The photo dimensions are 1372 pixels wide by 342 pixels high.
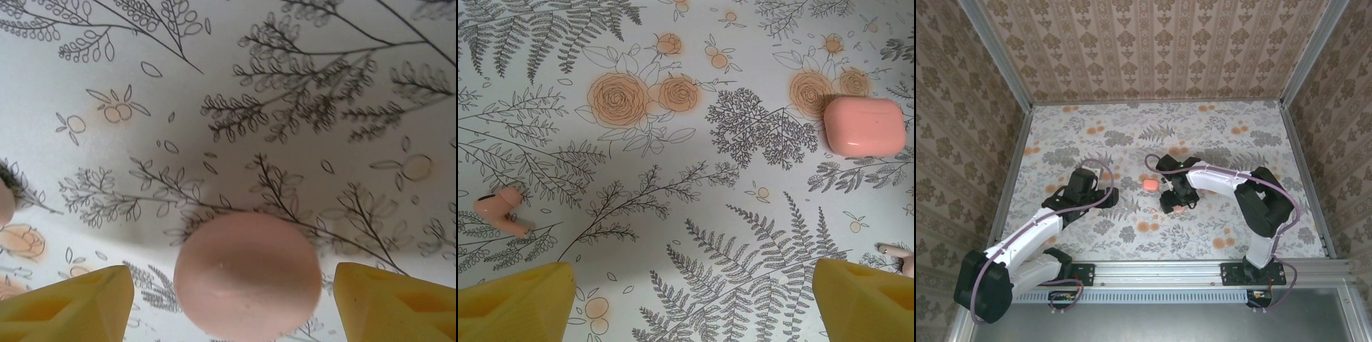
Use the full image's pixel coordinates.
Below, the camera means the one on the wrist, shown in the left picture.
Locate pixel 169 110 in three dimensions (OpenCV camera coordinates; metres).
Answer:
(-0.018, -0.018, 0.084)

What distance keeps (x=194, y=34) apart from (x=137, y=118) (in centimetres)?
3.0

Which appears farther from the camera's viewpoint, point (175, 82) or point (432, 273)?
point (432, 273)

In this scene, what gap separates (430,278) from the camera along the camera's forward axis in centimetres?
10.4

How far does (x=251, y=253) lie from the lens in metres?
0.079

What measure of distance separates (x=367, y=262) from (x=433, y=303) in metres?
0.034

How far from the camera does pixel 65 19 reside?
0.248 ft

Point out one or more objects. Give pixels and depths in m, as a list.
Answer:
- round pale-pink disc (246, 274): 0.078 m

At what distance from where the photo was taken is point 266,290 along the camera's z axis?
0.260 ft

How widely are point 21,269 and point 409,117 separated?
0.506 feet

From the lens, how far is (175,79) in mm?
81

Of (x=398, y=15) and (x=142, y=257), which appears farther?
(x=142, y=257)

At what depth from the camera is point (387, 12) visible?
0.232 feet

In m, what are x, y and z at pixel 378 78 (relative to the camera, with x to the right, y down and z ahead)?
(0.041, -0.026, 0.077)

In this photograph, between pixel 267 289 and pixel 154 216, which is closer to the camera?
pixel 267 289

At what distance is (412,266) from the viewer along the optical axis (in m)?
0.103

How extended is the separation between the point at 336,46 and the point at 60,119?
0.085 meters

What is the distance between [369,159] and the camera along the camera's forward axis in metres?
0.087
